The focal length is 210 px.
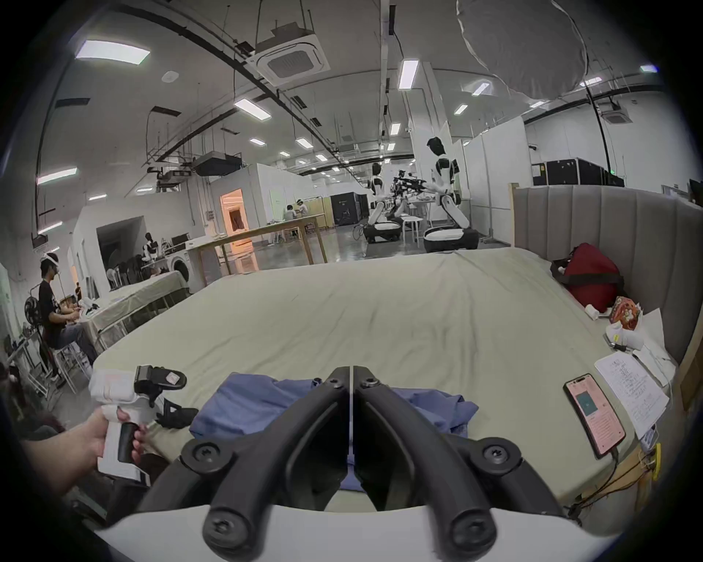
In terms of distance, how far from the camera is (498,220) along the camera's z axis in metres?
2.563

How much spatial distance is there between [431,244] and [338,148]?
7.361 meters

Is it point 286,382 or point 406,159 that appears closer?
point 286,382

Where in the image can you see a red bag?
(587, 275)

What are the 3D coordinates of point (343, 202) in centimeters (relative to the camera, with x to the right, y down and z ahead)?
(-32.0, -305.7, 764.8)

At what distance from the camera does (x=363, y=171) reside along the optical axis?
24.615ft

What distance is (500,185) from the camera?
228.7 centimetres

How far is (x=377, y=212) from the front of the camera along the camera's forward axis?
12.478 feet

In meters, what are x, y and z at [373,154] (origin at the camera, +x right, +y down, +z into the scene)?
(0.900, -5.236, 7.567)

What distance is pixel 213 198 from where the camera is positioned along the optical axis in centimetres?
657.1

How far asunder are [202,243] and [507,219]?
13.907 ft

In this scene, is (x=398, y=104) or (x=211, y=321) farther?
(x=398, y=104)

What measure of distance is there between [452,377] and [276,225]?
78.96 inches

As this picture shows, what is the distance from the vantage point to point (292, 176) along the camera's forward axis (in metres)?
7.742

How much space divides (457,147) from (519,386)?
4669mm

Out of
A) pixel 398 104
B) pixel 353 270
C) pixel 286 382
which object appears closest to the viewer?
pixel 286 382

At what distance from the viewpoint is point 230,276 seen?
1370mm

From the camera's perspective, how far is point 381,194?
360.0 centimetres
